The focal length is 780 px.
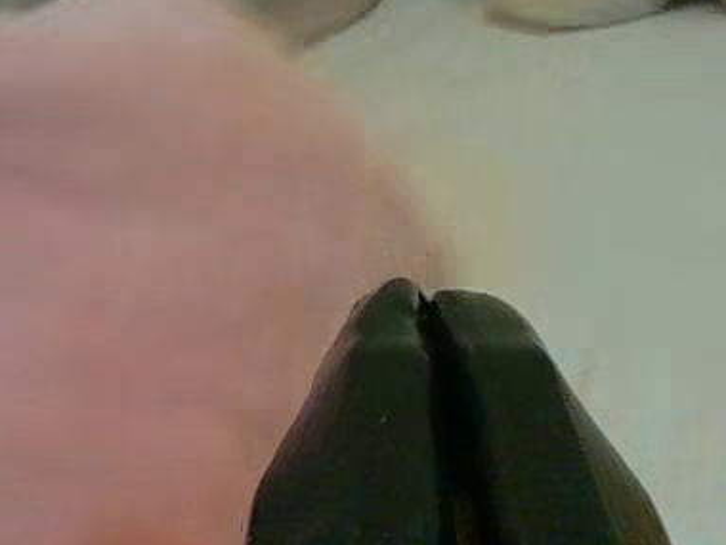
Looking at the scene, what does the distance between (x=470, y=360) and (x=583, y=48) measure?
3.012 feet

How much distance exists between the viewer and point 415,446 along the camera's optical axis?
65 millimetres

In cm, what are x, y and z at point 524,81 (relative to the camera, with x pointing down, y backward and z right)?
(-21.2, -84.6, 17.8)

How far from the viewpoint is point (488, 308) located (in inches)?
3.49

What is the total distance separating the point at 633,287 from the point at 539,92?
379 millimetres

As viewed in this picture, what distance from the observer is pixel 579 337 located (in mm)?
459

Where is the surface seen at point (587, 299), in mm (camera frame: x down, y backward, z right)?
(17, -491, 142)

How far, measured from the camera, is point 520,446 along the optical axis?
66 millimetres

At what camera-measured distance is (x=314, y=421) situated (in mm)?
72

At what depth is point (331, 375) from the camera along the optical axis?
0.255 ft

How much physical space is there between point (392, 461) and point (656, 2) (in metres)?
1.04

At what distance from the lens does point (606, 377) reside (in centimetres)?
42.7

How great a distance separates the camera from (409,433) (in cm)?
6.7

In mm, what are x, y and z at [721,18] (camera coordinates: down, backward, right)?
(-310, -925, 436)

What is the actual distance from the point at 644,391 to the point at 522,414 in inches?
14.65

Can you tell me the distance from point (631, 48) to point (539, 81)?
136 millimetres

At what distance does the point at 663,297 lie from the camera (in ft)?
1.58
